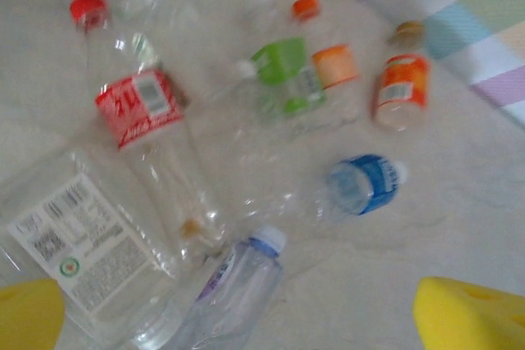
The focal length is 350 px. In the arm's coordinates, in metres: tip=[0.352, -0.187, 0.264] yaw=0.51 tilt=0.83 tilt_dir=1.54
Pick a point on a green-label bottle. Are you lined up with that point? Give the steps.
Green-label bottle: pixel (284, 75)
Spot straight below the gripper: (109, 267)
Offset right in the picture ≈ 0.151 m
Offset up in the picture ≈ 0.180 m
Picture right, in the arm's axes = (cos(yaw), sin(yaw)) = (cos(0.51), sin(0.51)) = (0.873, 0.488)
Picture up, in the arm's axes = (-sin(yaw), cos(yaw)) = (-0.488, 0.873)
Move = offset right × picture right + offset up × picture up = 0.151 × (0.873, 0.488) + 0.180 × (-0.488, 0.873) = (0.044, 0.231) m
New position = tip + move = (0.352, -0.187) + (0.044, 0.231) = (0.396, 0.044) m
Distance to move = √(0.044² + 0.231²) = 0.235 m
Lined up (within 0.02 m)? 0.235 ≥ 0.02, so no
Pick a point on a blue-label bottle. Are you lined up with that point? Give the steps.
Blue-label bottle: pixel (360, 183)
Spot straight below the gripper: (109, 267)
Offset right in the picture ≈ 0.246 m
Offset up in the picture ≈ 0.079 m
Picture right, in the arm's axes = (cos(yaw), sin(yaw)) = (cos(0.51), sin(0.51)) = (0.873, 0.488)
Picture up, in the arm's axes = (-sin(yaw), cos(yaw)) = (-0.488, 0.873)
Move = offset right × picture right + offset up × picture up = 0.246 × (0.873, 0.488) + 0.079 × (-0.488, 0.873) = (0.176, 0.189) m
New position = tip + move = (0.352, -0.187) + (0.176, 0.189) = (0.528, 0.002) m
Distance to move = √(0.176² + 0.189²) = 0.258 m
Lined up (within 0.02 m)? 0.258 ≥ 0.02, so no
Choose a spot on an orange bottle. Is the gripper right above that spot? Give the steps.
Orange bottle: pixel (400, 88)
Spot straight below the gripper: (109, 267)
Offset right in the picture ≈ 0.325 m
Offset up in the picture ≈ 0.203 m
Picture right, in the arm's axes = (cos(yaw), sin(yaw)) = (cos(0.51), sin(0.51)) = (0.873, 0.488)
Picture up, in the arm's axes = (-sin(yaw), cos(yaw)) = (-0.488, 0.873)
Move = offset right × picture right + offset up × picture up = 0.325 × (0.873, 0.488) + 0.203 × (-0.488, 0.873) = (0.185, 0.336) m
New position = tip + move = (0.352, -0.187) + (0.185, 0.336) = (0.537, 0.149) m
Distance to move = √(0.185² + 0.336²) = 0.384 m
Lined up (within 0.02 m)? 0.384 ≥ 0.02, so no
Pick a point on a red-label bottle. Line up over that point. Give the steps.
Red-label bottle: pixel (137, 110)
Spot straight below the gripper: (109, 267)
Offset right in the picture ≈ 0.010 m
Offset up in the picture ≈ 0.116 m
Picture right, in the arm's axes = (cos(yaw), sin(yaw)) = (cos(0.51), sin(0.51)) = (0.873, 0.488)
Picture up, in the arm's axes = (-sin(yaw), cos(yaw)) = (-0.488, 0.873)
Move = offset right × picture right + offset up × picture up = 0.010 × (0.873, 0.488) + 0.116 × (-0.488, 0.873) = (-0.048, 0.106) m
New position = tip + move = (0.352, -0.187) + (-0.048, 0.106) = (0.304, -0.081) m
Distance to move = √((-0.048)² + 0.106²) = 0.116 m
Lined up already (within 0.02 m)? 0.116 ≥ 0.02, so no
